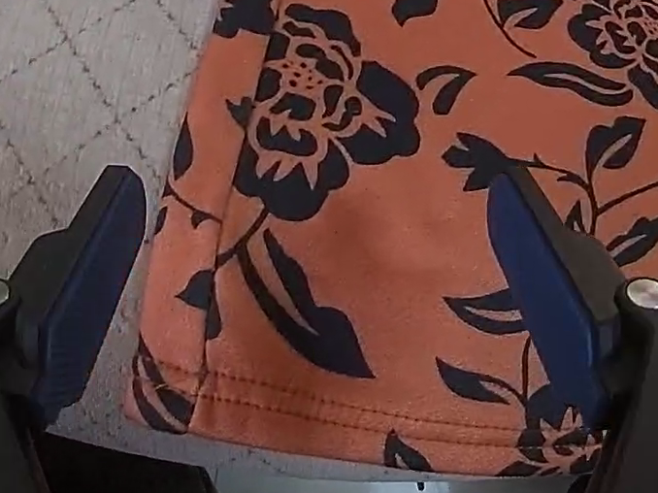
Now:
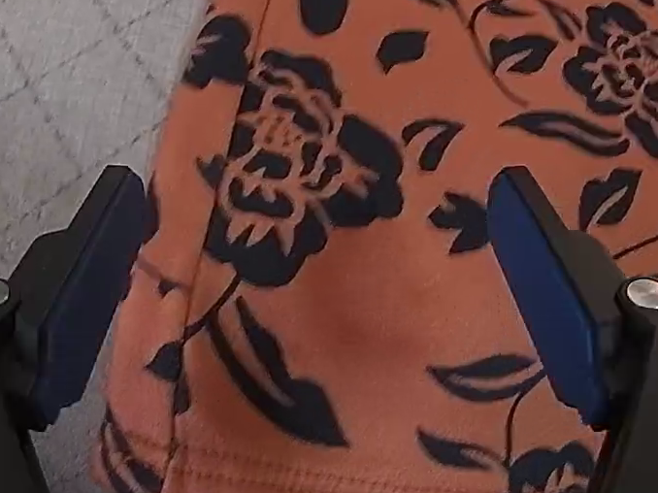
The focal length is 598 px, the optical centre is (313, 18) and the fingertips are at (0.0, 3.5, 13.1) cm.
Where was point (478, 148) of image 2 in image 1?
[489, 95]
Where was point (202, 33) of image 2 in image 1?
out of view
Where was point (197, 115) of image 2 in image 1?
[227, 61]
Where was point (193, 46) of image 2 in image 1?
[222, 0]
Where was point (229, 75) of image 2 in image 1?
[256, 26]
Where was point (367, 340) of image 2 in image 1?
[387, 270]
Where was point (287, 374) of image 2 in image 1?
[312, 303]
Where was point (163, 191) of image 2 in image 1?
[195, 131]
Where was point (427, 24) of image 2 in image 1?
out of view
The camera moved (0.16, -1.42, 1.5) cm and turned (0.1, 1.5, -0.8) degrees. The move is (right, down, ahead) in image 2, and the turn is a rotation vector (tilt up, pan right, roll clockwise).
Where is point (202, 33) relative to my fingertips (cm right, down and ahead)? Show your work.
Match in image 1: out of view, so can't triangulate
Estimated depth ≈ 18.3 cm
Right of the camera = (x - centre x) * depth / focal length = (202 - 313) * 18.3 / 598 = -3.4 cm
Down from the camera = (y - centre y) * depth / focal length = (33 - 18) * 18.3 / 598 = 0.5 cm
Offset = (right, down, depth) - fingertips = (-3.4, 0.5, 18.3) - (0.0, 3.5, 13.1) = (-3.4, -3.0, 5.2) cm
Between the fingers? no
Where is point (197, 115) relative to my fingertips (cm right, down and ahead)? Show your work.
Match in image 1: (227, 61)
Lens distortion: small
Corrected for the turn = (227, 61) rotated by (-0.1, -1.5, 0.8) degrees = (210, 61)
Shift in y = 61 - 115 = -54 px
Pixels from centre = 61 - 18 = 43 px
Depth = (focal length * move down - pixels from centre * move ahead) / shift = (598 * (-1.42) - 43 * 1.5) / (-54) = (-849.16 - 64.5) / (-54) = -913.66 / (-54) = 16.9 cm
Right of the camera = (x - centre x) * depth / focal length = (197 - 313) * 16.9 / 598 = -3.3 cm
Down from the camera = (y - centre y) * depth / focal length = (115 - 18) * 16.9 / 598 = 2.7 cm
Offset = (right, down, depth) - fingertips = (-3.3, 2.7, 16.9) - (0.0, 3.5, 13.1) = (-3.3, -0.8, 3.8) cm
Between the fingers? no
